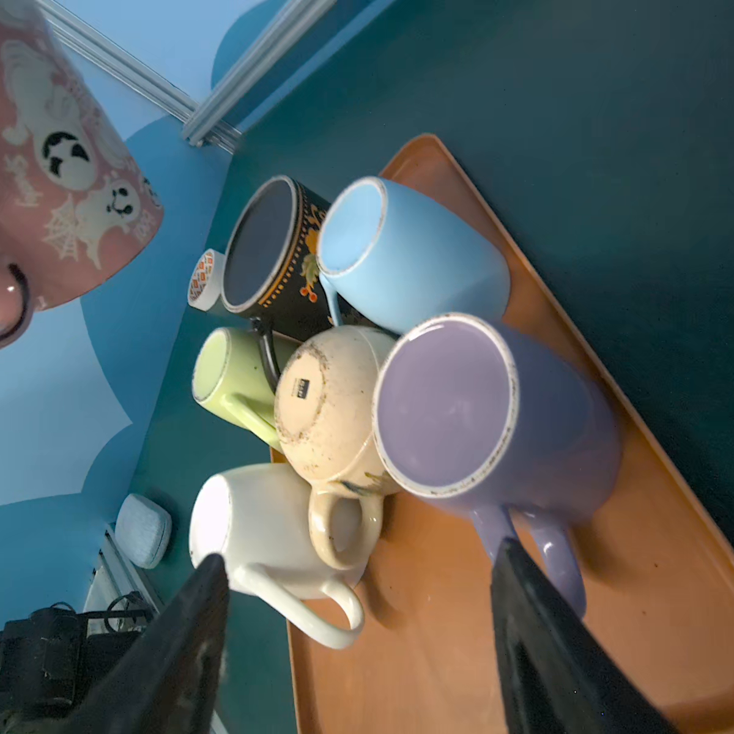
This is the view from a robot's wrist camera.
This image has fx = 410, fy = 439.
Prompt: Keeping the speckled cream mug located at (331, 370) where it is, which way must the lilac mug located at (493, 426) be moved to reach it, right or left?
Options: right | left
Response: left

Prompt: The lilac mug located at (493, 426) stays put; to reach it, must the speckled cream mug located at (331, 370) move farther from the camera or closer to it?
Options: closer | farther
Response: closer

